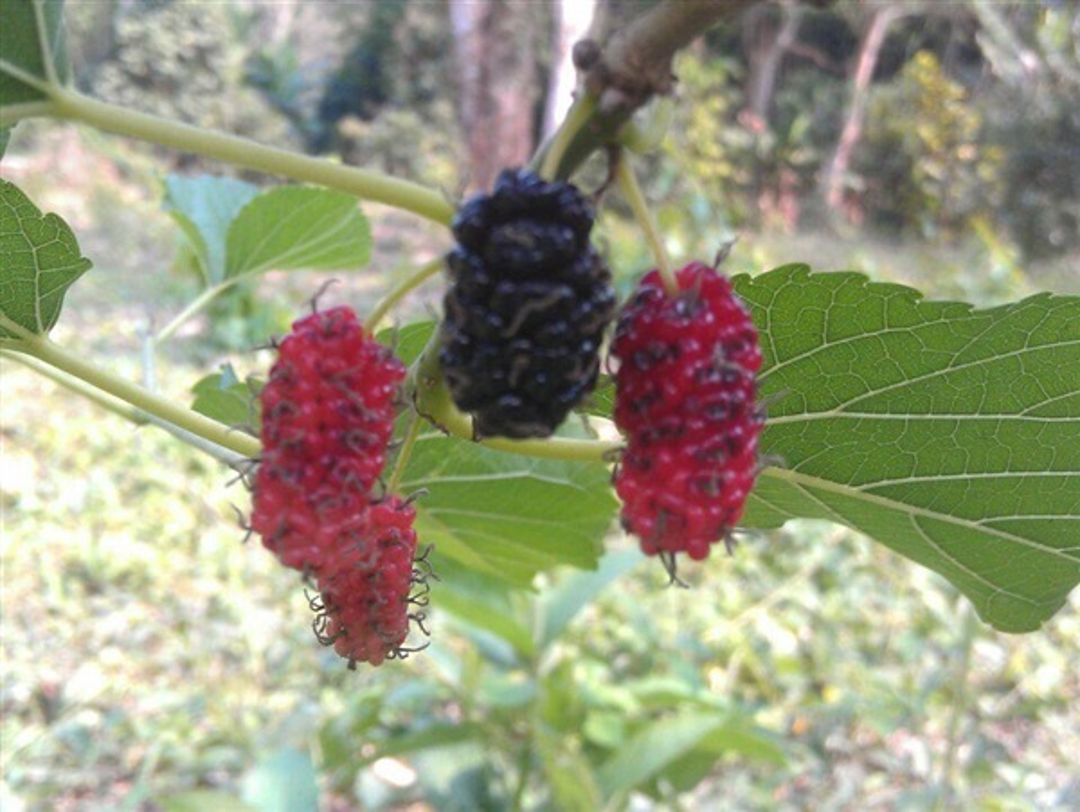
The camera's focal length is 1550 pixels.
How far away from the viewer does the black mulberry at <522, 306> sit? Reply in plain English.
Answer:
13 cm.
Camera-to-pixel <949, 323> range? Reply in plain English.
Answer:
I'd estimate 16 cm.
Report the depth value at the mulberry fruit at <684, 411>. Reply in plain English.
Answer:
Somewhere near 13 cm.
